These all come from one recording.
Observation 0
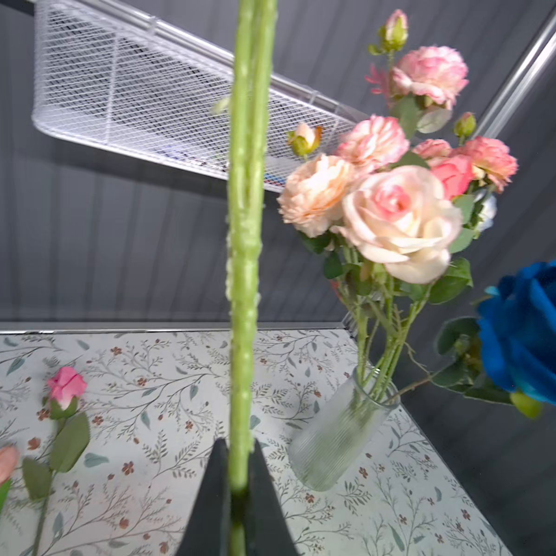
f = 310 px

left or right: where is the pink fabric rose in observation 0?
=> Right
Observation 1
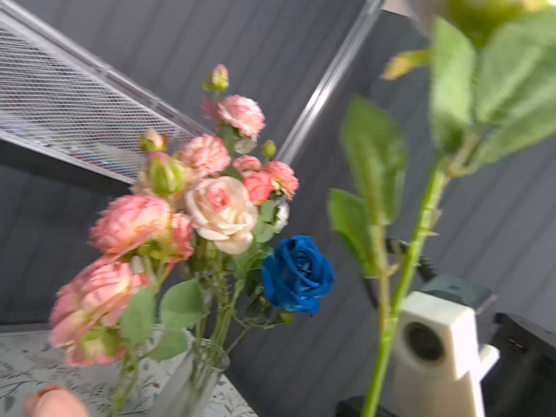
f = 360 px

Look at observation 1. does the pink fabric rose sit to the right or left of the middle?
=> Left
